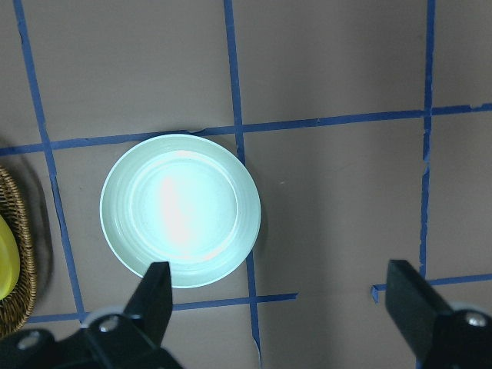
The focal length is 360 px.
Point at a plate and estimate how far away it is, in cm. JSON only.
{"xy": [180, 204], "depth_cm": 46.4}
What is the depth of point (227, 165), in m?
0.45
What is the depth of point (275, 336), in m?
0.52
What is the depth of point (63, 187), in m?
0.46
